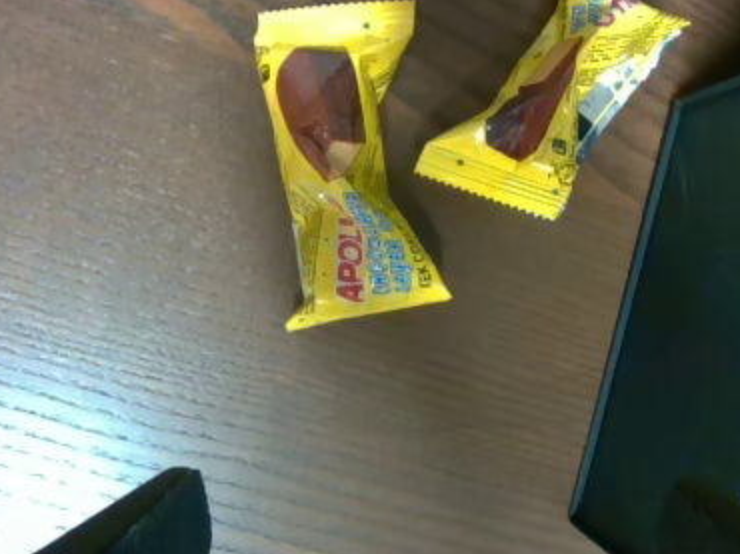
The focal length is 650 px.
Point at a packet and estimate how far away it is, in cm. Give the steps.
Position in the image: (329, 47)
Edges: (332, 6), (368, 312)
Size in pixels = √((368 − 332)² + (312 − 6)²) = 308 px
Real size ≈ 10.1 cm
Distance from the camera = focal length × real size ÷ size in pixels = 650 × 10.1 ÷ 308 = 21.3 cm
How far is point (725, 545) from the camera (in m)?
0.075
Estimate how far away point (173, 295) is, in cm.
21.7
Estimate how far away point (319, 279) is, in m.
0.209
